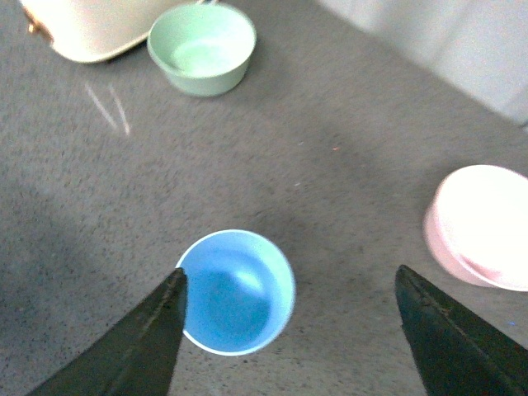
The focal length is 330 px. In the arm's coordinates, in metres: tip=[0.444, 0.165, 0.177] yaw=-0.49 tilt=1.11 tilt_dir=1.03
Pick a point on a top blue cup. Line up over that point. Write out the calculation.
Top blue cup: at (237, 292)
Going straight down, the gripper lands at: (251, 347)
Gap right in the picture ≈ -0.009 m
Gap up in the picture ≈ 0.055 m
Picture right, in the arm's axes = (cos(yaw), sin(yaw)) = (cos(-0.49), sin(-0.49)) = (0.882, -0.471)
Picture up, in the arm's axes = (-sin(yaw), cos(yaw)) = (0.471, 0.882)
Move = gap right × picture right + gap up × picture up = -0.009 × (0.882, -0.471) + 0.055 × (0.471, 0.882) = (0.018, 0.053) m
Goal = tip + move = (0.444, 0.165) + (0.018, 0.053) = (0.462, 0.218) m
Length of the move = √(0.018² + 0.053²) = 0.056 m
Lined up to begin with (within 0.02 m)? 0.056 ≥ 0.02, so no
